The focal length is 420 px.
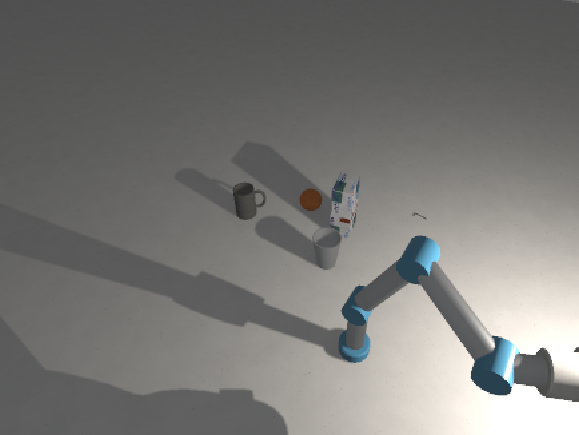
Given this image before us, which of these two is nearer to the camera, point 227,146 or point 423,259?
point 423,259

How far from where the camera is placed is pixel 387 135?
1.776 m

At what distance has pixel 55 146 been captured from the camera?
5.822ft

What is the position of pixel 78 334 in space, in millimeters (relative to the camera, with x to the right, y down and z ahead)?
(-544, 300, 1137)

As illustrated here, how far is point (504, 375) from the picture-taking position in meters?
0.620

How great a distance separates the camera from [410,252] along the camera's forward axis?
730 mm

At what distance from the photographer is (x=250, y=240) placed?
1.354 metres

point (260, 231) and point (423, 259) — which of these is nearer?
point (423, 259)

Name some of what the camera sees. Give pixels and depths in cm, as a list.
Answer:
- cup [326,240]: 126.4 cm
- mug [247,202]: 137.1 cm
- box [344,203]: 125.0 cm

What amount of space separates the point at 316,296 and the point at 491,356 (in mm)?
597

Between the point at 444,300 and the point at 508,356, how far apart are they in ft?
0.403

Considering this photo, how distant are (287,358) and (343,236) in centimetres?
44.3

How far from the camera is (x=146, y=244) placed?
1357mm

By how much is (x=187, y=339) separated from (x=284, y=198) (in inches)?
23.47

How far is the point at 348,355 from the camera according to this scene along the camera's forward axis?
1.026 metres

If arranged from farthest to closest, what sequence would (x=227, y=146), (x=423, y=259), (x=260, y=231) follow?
(x=227, y=146) → (x=260, y=231) → (x=423, y=259)

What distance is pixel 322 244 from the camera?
1.271 meters

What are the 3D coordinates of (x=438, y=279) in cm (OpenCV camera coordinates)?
(25.5, 10.6, 70.8)
